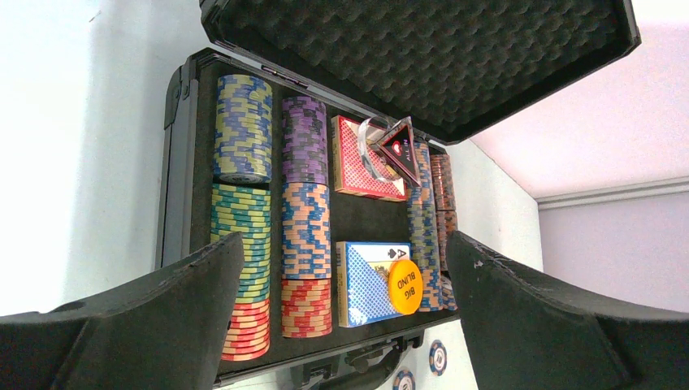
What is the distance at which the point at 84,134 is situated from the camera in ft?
0.695

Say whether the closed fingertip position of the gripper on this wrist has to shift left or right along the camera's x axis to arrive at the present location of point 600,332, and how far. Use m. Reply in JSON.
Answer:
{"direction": "right", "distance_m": 0.044}

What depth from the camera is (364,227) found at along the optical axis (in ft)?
1.004

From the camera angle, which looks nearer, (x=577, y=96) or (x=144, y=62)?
(x=144, y=62)

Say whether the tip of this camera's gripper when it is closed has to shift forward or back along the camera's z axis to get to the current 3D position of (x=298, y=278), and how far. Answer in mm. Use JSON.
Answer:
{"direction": "forward", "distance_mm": 86}

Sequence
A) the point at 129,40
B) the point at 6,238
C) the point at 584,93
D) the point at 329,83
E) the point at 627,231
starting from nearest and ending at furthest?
the point at 6,238 < the point at 129,40 < the point at 329,83 < the point at 584,93 < the point at 627,231

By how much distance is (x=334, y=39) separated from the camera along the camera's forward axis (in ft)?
0.884

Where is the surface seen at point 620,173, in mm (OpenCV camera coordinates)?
(579, -46, 733)

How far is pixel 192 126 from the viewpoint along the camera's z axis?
0.689 ft

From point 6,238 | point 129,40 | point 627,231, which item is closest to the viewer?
point 6,238

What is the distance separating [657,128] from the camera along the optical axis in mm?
565

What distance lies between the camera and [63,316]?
0.202 ft

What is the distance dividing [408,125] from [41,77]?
273 mm

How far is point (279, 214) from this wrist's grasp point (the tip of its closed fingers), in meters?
0.104

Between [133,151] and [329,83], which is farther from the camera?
[329,83]

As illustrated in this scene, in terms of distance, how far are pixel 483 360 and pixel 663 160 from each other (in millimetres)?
797

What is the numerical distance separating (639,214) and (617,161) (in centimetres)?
19.0

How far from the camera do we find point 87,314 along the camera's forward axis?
2.56 inches

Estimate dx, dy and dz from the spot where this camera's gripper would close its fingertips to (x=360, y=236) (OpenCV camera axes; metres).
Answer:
(0.013, 0.016, 0.151)

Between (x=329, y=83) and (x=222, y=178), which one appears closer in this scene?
(x=222, y=178)

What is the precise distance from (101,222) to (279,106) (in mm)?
137

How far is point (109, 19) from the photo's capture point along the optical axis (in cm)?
23.3

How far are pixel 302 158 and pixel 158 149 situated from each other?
0.100 meters

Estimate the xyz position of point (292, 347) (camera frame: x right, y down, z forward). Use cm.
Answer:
(-3.6, 10.2, 23.4)

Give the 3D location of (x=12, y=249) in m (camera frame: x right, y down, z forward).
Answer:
(-0.174, 0.028, 0.180)

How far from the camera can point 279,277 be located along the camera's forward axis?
235 mm

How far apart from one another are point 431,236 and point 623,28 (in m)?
0.252
